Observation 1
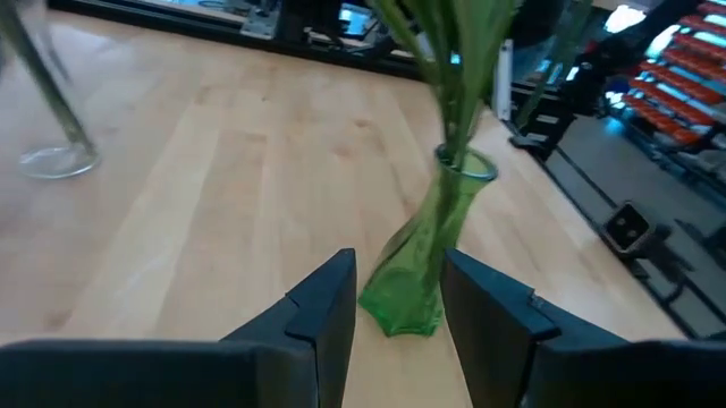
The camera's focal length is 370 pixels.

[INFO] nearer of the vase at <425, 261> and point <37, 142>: the vase at <425, 261>
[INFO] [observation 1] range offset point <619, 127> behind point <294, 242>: 3228 millimetres
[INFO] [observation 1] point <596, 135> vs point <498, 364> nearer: point <498, 364>
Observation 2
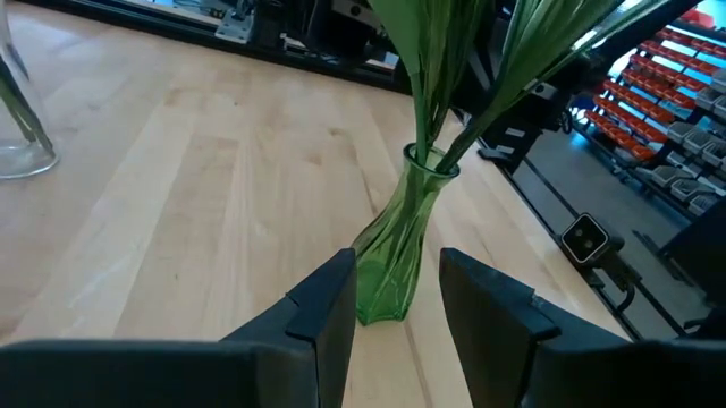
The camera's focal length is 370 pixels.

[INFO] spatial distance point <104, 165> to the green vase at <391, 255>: 268 millimetres
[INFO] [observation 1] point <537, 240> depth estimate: 379 millimetres
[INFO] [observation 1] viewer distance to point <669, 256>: 354 millimetres
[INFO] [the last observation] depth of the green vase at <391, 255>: 246 millimetres
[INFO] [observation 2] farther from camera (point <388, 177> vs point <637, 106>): point <637, 106>
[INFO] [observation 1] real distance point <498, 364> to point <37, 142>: 411 millimetres
